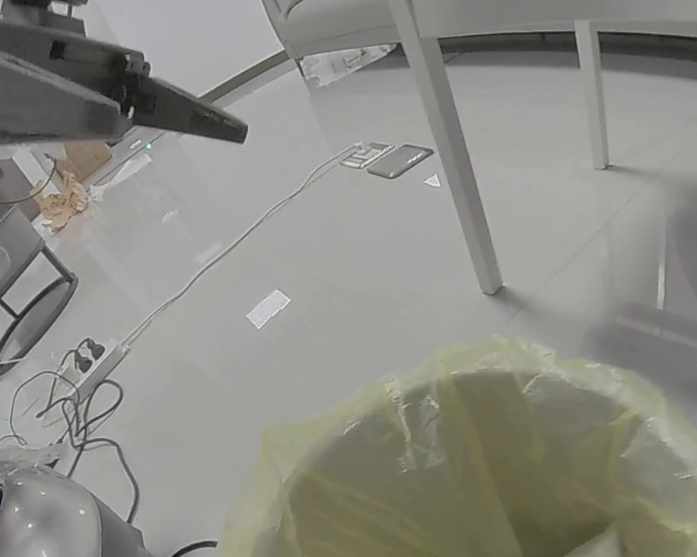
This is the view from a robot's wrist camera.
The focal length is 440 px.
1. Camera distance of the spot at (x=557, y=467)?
Approximately 0.206 m.
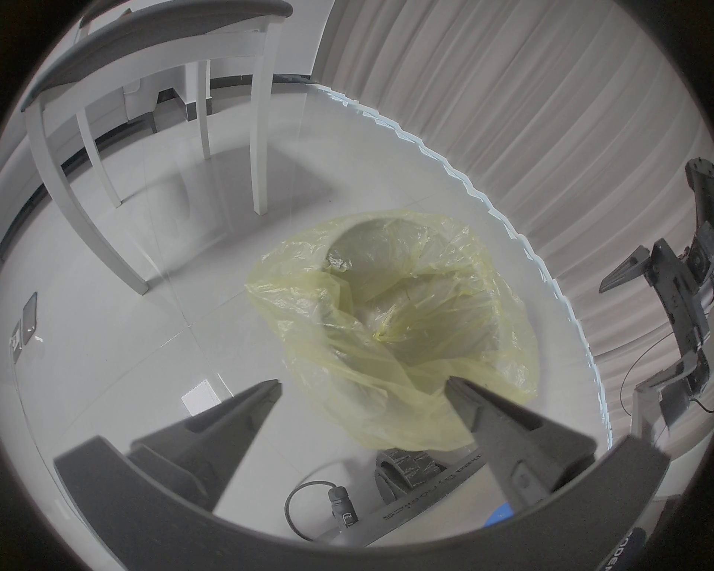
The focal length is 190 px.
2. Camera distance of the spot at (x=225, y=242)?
Approximately 0.376 m.
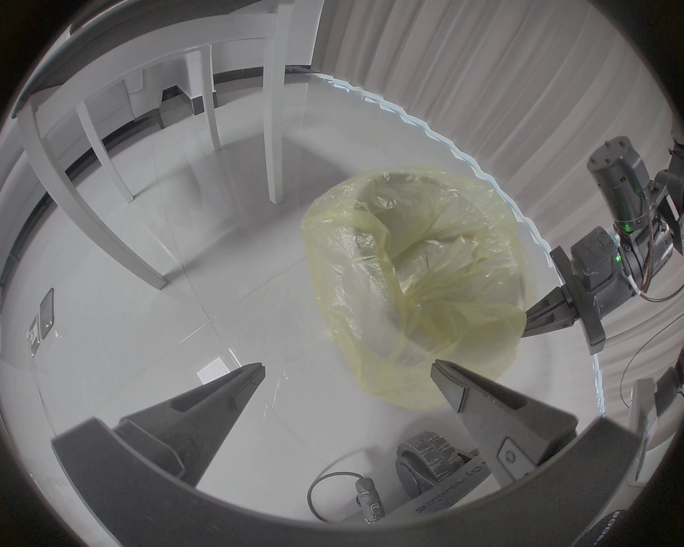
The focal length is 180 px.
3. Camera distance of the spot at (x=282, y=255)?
Approximately 0.379 m.
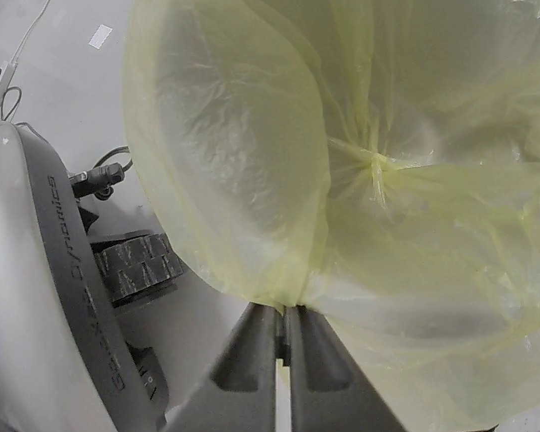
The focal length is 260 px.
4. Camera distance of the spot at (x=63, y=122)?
Approximately 0.434 m.
